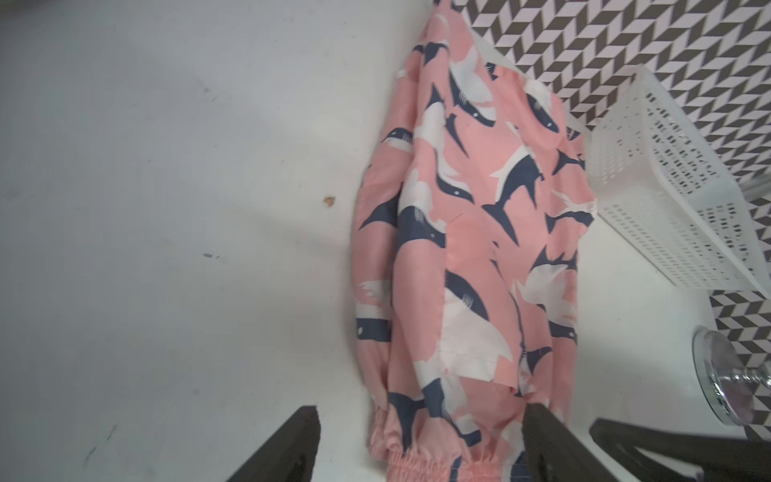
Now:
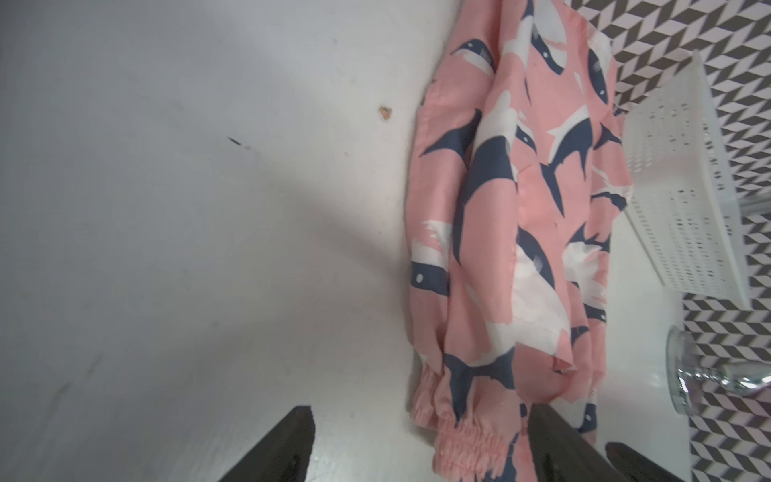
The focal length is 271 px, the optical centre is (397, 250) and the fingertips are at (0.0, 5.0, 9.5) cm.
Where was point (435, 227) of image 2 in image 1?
[370, 286]
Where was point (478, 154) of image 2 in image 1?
[399, 220]
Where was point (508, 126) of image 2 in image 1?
[418, 196]
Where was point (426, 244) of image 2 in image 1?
[363, 301]
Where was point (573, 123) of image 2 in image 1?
[514, 163]
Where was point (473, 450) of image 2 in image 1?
[419, 476]
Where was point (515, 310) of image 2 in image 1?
[444, 346]
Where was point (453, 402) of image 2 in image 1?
[402, 434]
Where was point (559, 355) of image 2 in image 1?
[497, 381]
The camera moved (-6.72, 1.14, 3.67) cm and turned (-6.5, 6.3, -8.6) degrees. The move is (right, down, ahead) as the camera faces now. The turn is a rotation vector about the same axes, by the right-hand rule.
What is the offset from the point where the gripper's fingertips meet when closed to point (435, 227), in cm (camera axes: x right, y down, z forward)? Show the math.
Match in image 1: (370, 286)
Lens distortion: small
Without the rotation = (370, 286) rotated by (6.5, -6.3, 8.6) degrees = (337, 249)
Parallax in x = 337 - 435 = -98 px
Pixels from centre = 337 - 397 = -60 px
Depth = (focal length × move right - pixels from centre × move ahead) / parallax = (271 × (-6.72) - (-60) × 3.67) / (-98) = (-1821.12 - (-220.2)) / (-98) = -1600.92 / (-98) = 16.3 cm
Right of the camera = (x - centre x) × depth / focal length = (435 - 397) × 16.3 / 271 = 2.3 cm
Down from the camera = (y - centre y) × depth / focal length = (227 - 250) × 16.3 / 271 = -1.4 cm
From the fingertips = (right, down, depth) - fingertips = (2.3, -1.4, 16.3) - (0.0, 5.0, 9.5) = (2.3, -6.4, 6.8) cm
Between the fingers? no
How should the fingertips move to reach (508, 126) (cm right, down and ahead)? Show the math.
Match in image 1: (418, 196)
Lens distortion: small
Without the rotation = (418, 196) rotated by (6.5, -6.3, 8.6) degrees = (399, 165)
Parallax in x = 399 - 508 = -109 px
Pixels from centre = 399 - 397 = 2 px
Depth = (focal length × move right - pixels from centre × move ahead) / parallax = (271 × (-6.72) - 2 × 3.67) / (-109) = (-1821.12 - 7.34) / (-109) = -1828.46 / (-109) = 16.8 cm
Right of the camera ≈ 6.9 cm
Down from the camera ≈ -7.3 cm
From the fingertips = (right, down, depth) - fingertips = (6.9, -7.3, 16.8) - (0.0, 5.0, 9.5) = (6.9, -12.3, 7.3) cm
Between the fingers? no
